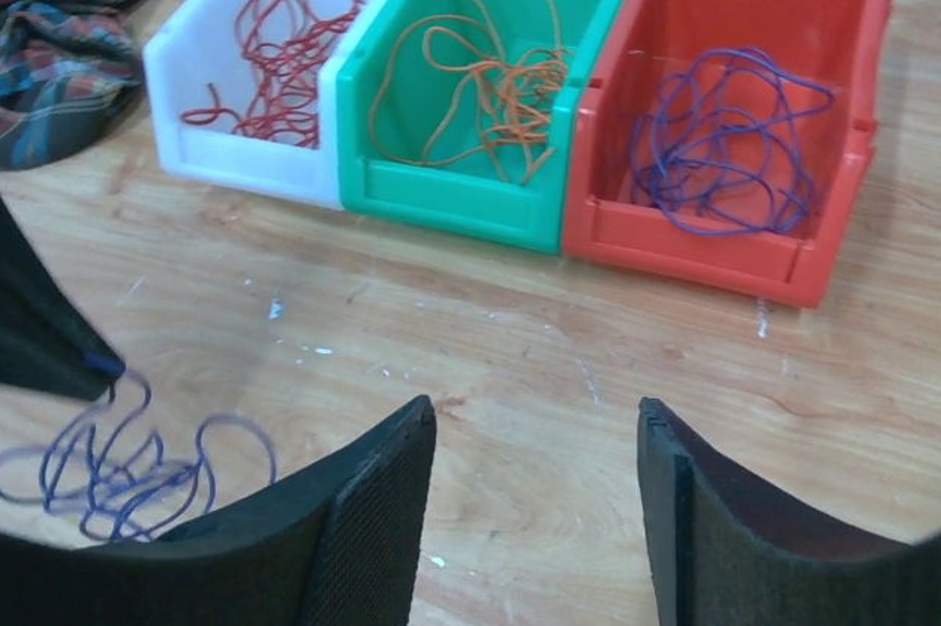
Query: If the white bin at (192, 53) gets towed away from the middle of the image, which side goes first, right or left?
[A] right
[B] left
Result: [B] left
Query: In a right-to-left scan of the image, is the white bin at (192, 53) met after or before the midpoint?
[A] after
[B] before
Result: [A] after
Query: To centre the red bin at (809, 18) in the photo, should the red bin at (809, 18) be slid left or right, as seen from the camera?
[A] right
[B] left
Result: [B] left
